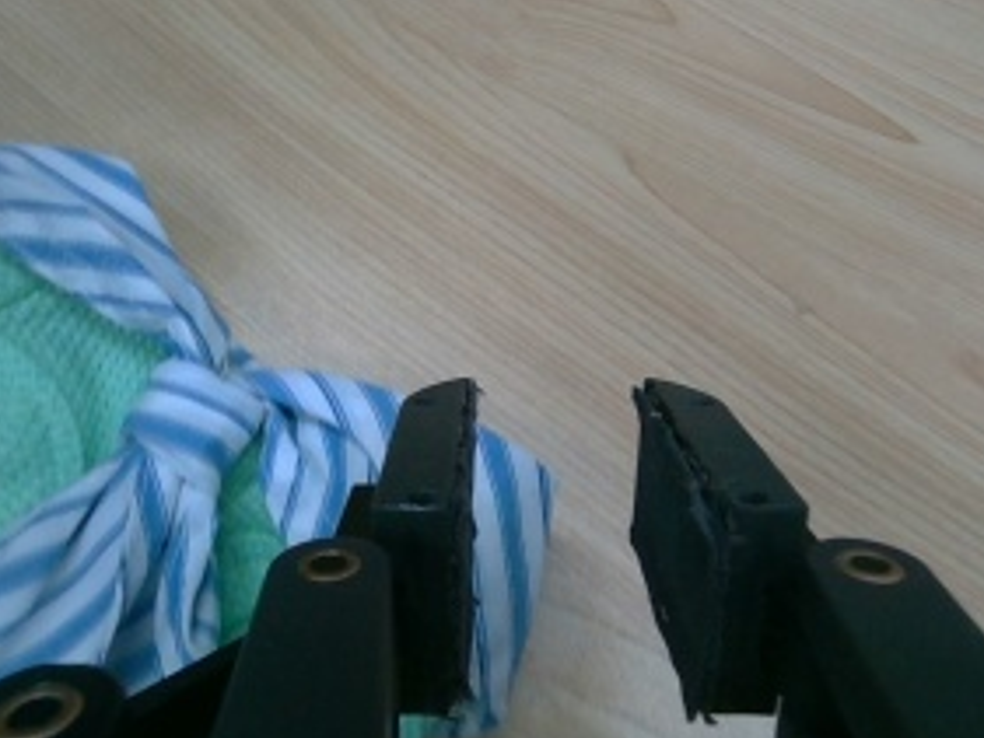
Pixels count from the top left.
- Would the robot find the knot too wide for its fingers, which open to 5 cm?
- no
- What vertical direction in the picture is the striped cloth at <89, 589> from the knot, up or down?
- down
